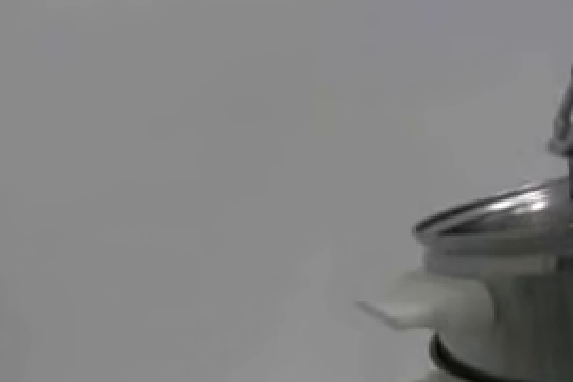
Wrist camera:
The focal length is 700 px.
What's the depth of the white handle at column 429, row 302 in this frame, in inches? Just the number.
12.7
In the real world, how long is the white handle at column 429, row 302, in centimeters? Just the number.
6.5
